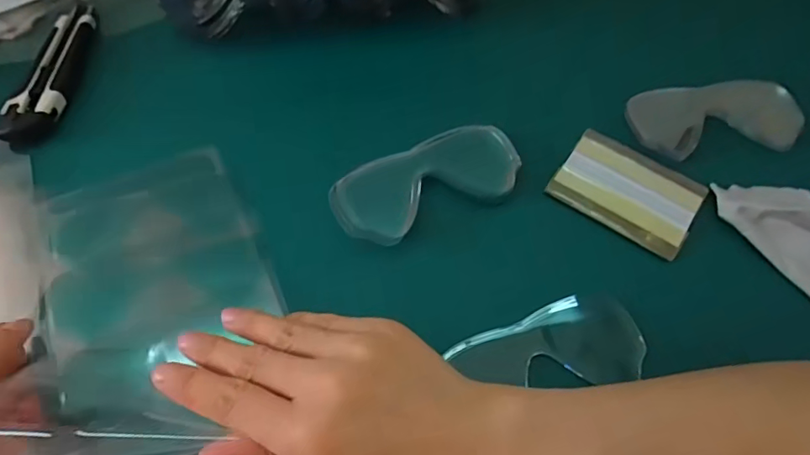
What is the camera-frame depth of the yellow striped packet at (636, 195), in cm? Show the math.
Opposite edges: (561, 165), (687, 236)
Real span parallel to the image plane ≈ 11.1 cm
Apparent span = √((687 − 561)² + (236 − 165)²) = 145 px
Focal length ≈ 500 px
Distance from the camera = focal length × real span ÷ apparent span = 500 × 11.1 ÷ 145 = 38.3 cm
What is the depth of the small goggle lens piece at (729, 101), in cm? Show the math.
Opposite edges: (630, 127), (802, 110)
Real span parallel to the image plane ≈ 14.0 cm
Apparent span = √((802 − 630)² + (127 − 110)²) = 173 px
Distance from the camera = focal length × real span ÷ apparent span = 500 × 14.0 ÷ 173 = 40.5 cm
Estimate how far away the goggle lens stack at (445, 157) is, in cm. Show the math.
Opposite edges: (338, 222), (512, 145)
Real span parallel to the image plane ≈ 14.3 cm
Apparent span = √((512 − 338)² + (222 − 145)²) = 190 px
Distance from the camera = focal length × real span ÷ apparent span = 500 × 14.3 ÷ 190 = 37.6 cm
